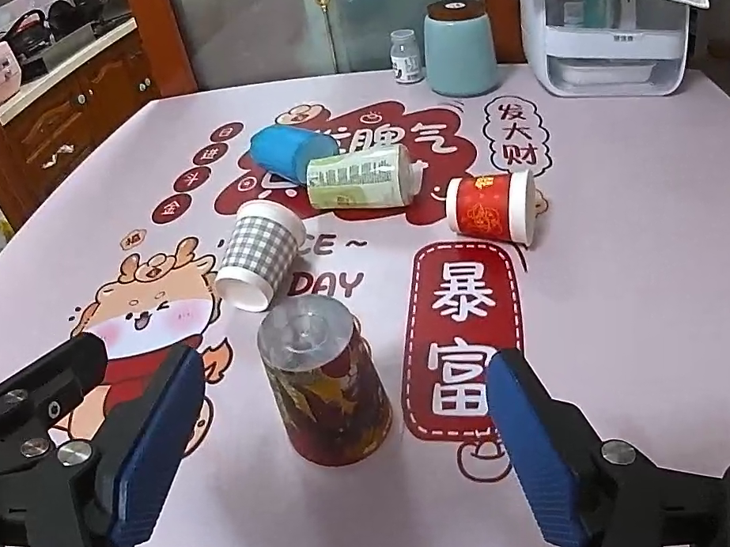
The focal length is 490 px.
- Asked which side of the grey checked paper cup at (268, 235) the small red-and-white cup at (497, 207) is on, which answer would be the truth, right or left?
= right
- Suppose someone mistakenly exchanged the positions of the small red-and-white cup at (497, 207) and the grey checked paper cup at (268, 235). Would the grey checked paper cup at (268, 235) end up on the left or right of the small red-and-white cup at (497, 207) from this camera's view?
= right
- If the gripper always grabs whichever remaining object is closest to the camera, would it grab the teal canister at (462, 68) earlier than the small red-and-white cup at (497, 207)?
= no
- If depth keying removed only the more distant of the teal canister at (462, 68) and the grey checked paper cup at (268, 235), would the grey checked paper cup at (268, 235) disappear from the picture?
= no
